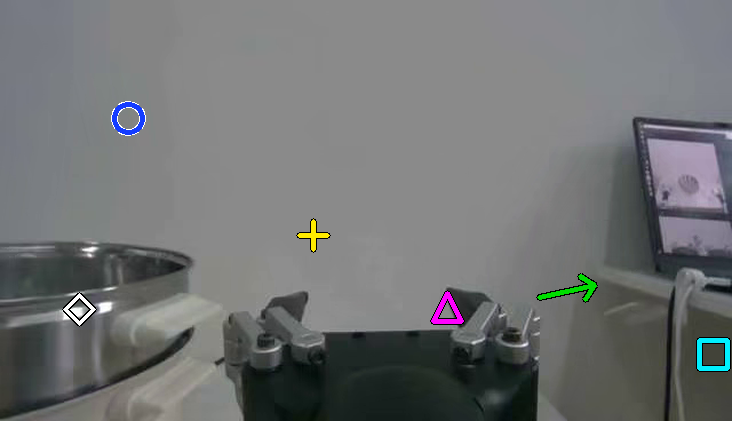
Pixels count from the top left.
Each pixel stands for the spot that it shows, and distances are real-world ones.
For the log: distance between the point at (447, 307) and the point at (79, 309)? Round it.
About 52cm.
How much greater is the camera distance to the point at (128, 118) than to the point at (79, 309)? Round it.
About 33cm.
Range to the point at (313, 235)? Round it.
About 62cm.
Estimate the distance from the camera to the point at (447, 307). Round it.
About 65cm.
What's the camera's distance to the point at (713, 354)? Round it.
About 51cm.
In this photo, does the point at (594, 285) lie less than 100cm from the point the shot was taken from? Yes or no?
Yes.
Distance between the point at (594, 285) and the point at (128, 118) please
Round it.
About 82cm.
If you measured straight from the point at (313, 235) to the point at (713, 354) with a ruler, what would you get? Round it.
About 60cm.
